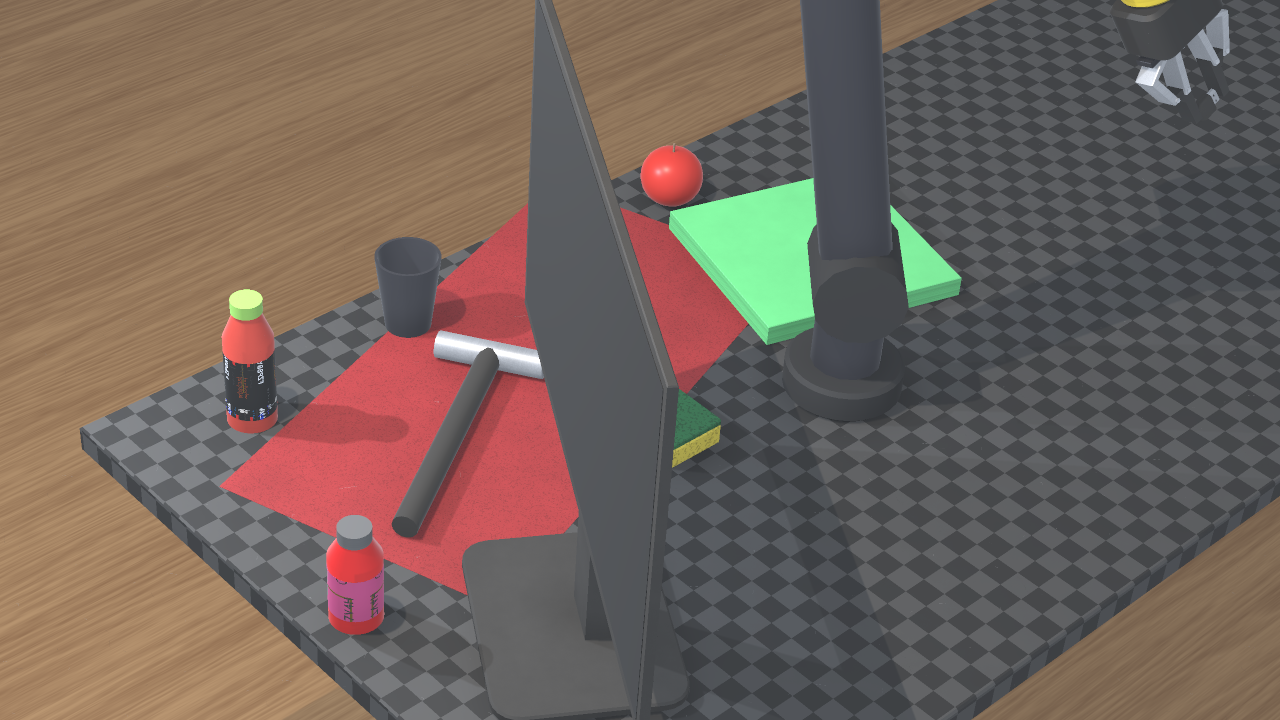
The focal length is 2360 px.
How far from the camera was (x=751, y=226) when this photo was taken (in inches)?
98.21

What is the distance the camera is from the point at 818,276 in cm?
220.5

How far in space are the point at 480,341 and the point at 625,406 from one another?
2.096 ft

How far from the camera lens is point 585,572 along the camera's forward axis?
198.5 centimetres

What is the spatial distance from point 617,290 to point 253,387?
61.2 cm

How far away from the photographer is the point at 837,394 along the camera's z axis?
2.263 m

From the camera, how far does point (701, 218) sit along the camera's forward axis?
2.501 meters

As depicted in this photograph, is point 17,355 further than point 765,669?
Yes

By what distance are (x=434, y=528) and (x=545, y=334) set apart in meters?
0.222

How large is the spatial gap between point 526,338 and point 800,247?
1.044 ft

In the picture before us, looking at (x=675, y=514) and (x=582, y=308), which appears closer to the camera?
(x=582, y=308)

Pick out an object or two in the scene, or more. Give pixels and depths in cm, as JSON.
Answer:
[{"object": "bottle", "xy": [355, 577], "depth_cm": 197.8}, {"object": "cup", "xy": [407, 284], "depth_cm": 229.6}]

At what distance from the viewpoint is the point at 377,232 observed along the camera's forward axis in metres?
3.570

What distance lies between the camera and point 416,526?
2105 millimetres

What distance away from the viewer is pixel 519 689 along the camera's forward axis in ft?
6.448

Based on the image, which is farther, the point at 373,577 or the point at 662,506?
the point at 373,577

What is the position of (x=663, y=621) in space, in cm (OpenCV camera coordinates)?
(2.0, 22.6, 203.9)

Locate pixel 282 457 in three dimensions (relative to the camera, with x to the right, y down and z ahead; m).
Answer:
(-0.333, 0.091, 2.194)
